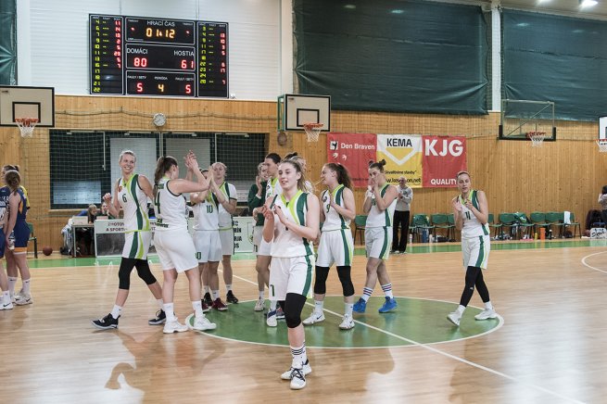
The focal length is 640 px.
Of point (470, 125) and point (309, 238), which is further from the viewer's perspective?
point (470, 125)

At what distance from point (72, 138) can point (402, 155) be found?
9548mm

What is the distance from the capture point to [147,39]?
16.2m

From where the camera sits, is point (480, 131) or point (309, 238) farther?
point (480, 131)

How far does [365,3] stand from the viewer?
62.8 ft

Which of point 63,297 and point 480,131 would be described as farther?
point 480,131

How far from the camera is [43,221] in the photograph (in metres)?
16.4

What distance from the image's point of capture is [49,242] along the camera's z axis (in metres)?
16.4

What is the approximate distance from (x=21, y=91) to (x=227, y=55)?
17.2 ft

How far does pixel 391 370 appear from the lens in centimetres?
552

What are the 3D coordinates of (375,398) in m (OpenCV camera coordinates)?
(0.54, 1.47, 4.73)

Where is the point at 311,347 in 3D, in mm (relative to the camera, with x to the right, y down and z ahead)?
(82, 1441, 6273)

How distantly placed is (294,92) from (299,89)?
0.18 metres

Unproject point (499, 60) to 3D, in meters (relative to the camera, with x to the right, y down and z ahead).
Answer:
(6.40, -4.61, 20.72)

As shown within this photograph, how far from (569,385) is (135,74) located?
13662 mm

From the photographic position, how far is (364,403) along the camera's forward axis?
4.62 metres

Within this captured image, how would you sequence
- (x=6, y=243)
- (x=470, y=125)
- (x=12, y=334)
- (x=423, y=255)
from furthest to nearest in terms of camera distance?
(x=470, y=125)
(x=423, y=255)
(x=6, y=243)
(x=12, y=334)

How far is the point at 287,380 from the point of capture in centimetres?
520

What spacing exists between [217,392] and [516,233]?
1719cm

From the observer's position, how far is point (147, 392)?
488cm

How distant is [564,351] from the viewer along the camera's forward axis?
6164mm

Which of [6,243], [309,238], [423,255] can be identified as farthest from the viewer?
[423,255]

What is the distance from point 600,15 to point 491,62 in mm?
4908
